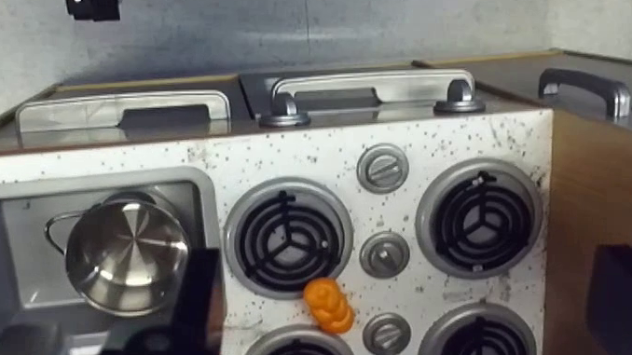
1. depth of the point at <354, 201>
71.0 cm
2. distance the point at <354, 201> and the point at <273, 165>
9.3 cm
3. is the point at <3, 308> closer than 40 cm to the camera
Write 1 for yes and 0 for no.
0
